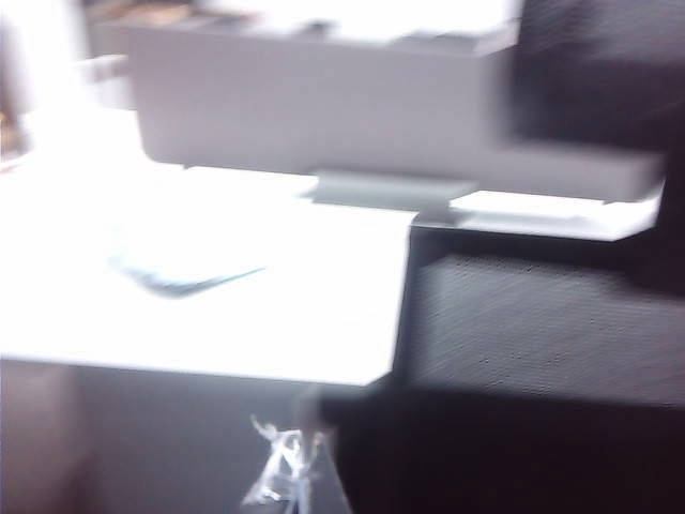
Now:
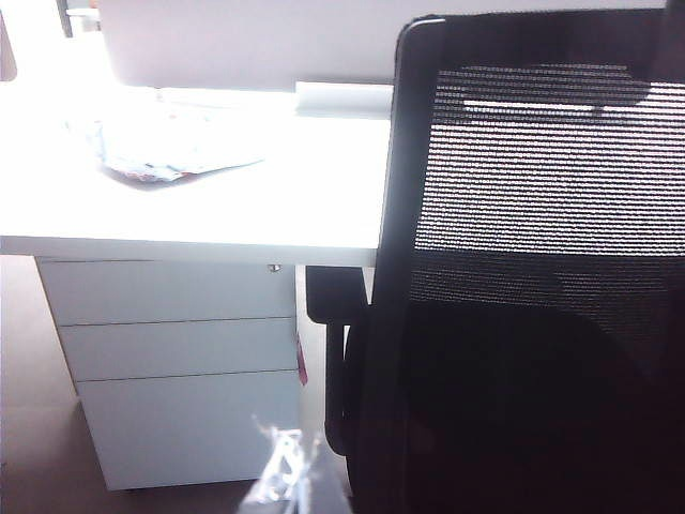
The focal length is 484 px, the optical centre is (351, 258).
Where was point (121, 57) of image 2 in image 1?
[151, 135]
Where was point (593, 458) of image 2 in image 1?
out of view
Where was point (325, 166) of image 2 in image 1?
[335, 270]
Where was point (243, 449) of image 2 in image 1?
out of view
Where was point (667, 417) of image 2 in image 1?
out of view
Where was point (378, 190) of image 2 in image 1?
[383, 304]
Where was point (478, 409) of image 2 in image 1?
out of view
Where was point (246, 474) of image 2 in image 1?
out of view
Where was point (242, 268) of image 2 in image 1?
hidden
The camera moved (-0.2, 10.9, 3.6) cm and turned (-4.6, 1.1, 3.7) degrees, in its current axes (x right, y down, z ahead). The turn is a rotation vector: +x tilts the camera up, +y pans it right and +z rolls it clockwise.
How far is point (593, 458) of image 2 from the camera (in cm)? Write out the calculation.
In image 1: out of view, so can't triangulate
Depth by eye ≈ 64.2 cm
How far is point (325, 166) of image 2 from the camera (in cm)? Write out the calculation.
In image 1: (335, 270)
Lens distortion: small
Corrected for the turn = (335, 270) rotated by (4.6, -1.1, -3.7) degrees = (325, 232)
Shift in y = 232 − 166 = 66 px
Pixels from centre = 232 − 258 = -26 px
Depth = (focal length × move down − pixels from centre × move ahead) ÷ shift = (484 × 10.9 − (-26) × 3.6) ÷ 66 = (5275.6 − (-93.6)) ÷ 66 = 5369.2 ÷ 66 = 81.4 cm
